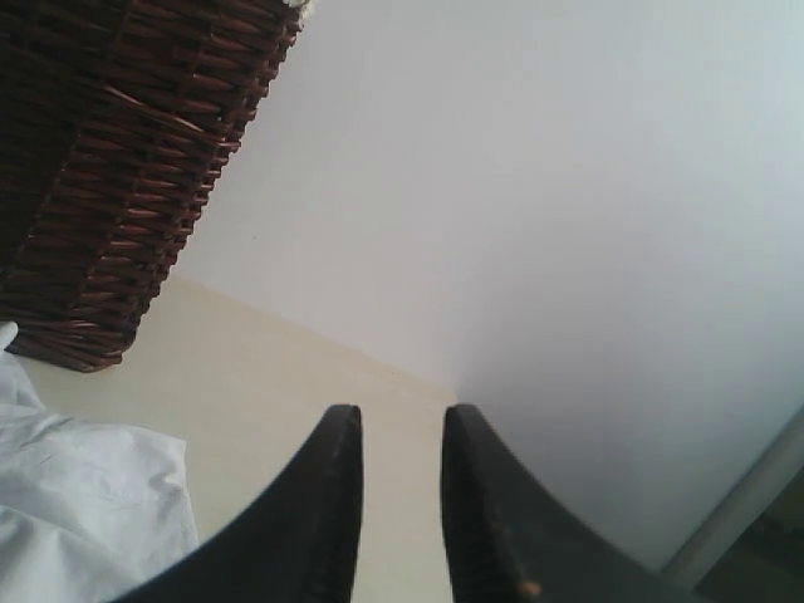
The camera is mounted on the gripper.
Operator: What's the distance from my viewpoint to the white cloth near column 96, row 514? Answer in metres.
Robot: 0.356
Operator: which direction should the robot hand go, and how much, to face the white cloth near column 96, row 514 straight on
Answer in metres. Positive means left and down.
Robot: +0.172, +0.177
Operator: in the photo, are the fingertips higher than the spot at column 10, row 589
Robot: yes
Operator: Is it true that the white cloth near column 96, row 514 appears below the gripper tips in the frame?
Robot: yes
